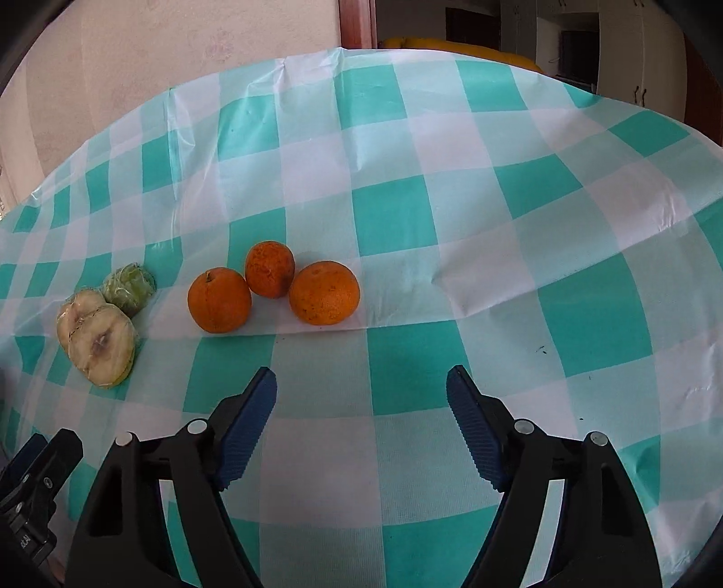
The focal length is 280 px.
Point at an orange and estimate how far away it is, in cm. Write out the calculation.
Pixel: (325, 295)
Edge pixels: (288, 293), (359, 293)
Apparent size = 359 - 288 = 71 px
Actual size ≈ 4.2 cm
Depth = focal length × actual size / apparent size = 280 × 4.2 / 71 = 16.6 cm
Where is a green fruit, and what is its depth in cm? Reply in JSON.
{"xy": [129, 288], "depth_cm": 18.1}
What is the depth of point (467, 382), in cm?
9.6
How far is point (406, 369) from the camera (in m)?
0.149
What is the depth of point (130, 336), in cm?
14.9
